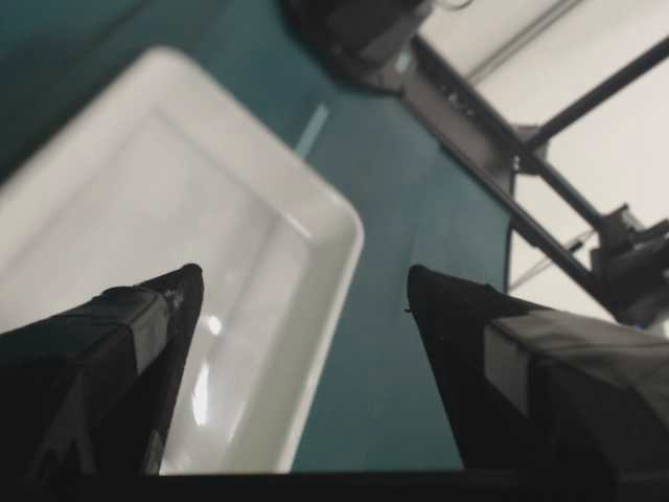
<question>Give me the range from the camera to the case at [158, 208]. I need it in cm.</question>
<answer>49.7 cm</answer>
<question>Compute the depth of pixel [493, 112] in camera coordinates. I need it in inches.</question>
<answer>37.4 in</answer>
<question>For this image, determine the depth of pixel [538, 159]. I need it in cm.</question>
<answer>97.0 cm</answer>
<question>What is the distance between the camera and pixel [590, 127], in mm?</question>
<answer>1425 mm</answer>
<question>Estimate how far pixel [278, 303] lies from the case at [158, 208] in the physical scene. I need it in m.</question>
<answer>0.119 m</answer>
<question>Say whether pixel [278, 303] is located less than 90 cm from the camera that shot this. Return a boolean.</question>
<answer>True</answer>
